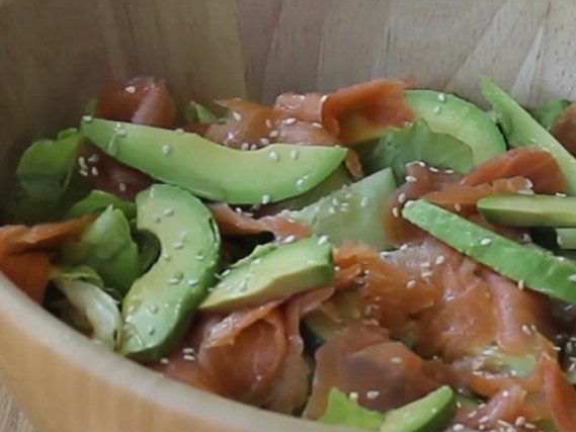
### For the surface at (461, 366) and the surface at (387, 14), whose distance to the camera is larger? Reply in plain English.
Given the surface at (461, 366) and the surface at (387, 14), the farther one from the lens is the surface at (387, 14).

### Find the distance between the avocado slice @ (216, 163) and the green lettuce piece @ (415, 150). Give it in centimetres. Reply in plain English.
The vector from the avocado slice @ (216, 163) to the green lettuce piece @ (415, 150) has a length of 6.9cm.

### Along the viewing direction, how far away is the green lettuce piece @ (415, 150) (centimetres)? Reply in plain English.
The green lettuce piece @ (415, 150) appears at a camera distance of 64.1cm.

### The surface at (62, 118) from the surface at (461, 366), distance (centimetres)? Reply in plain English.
The distance of the surface at (62, 118) from the surface at (461, 366) is about 16.6cm.

